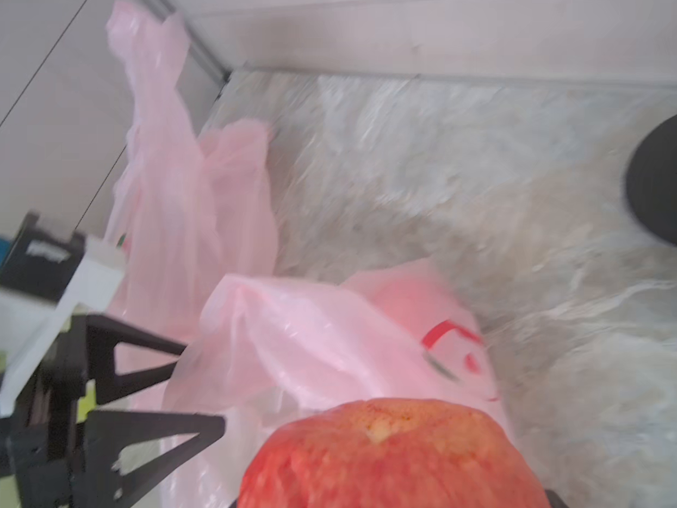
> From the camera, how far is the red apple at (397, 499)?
0.061 meters
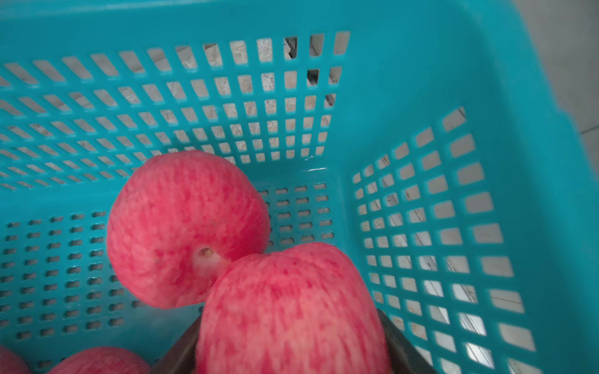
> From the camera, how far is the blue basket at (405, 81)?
0.091 meters
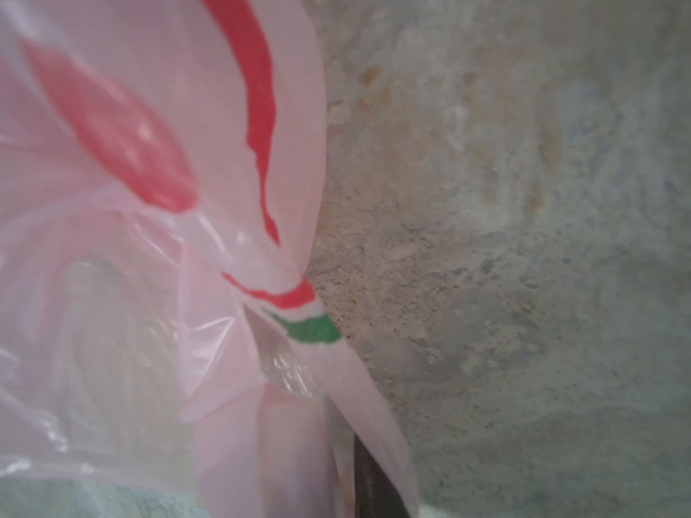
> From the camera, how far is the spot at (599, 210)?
0.075 meters
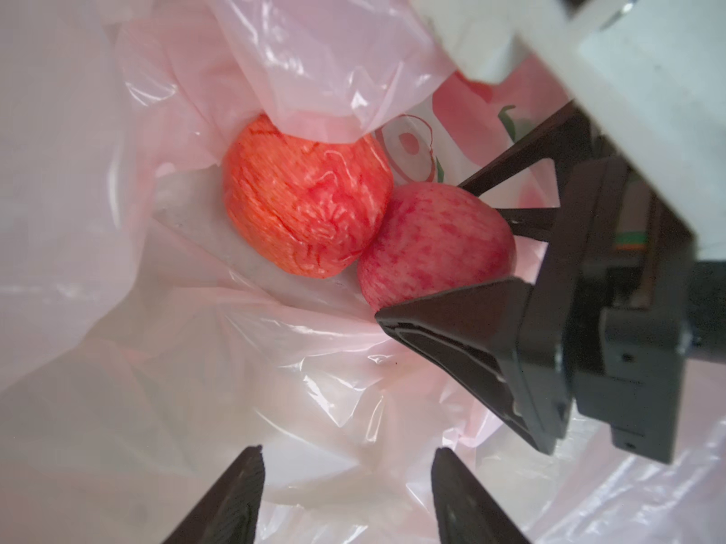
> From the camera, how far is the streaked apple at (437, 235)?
0.127 meters
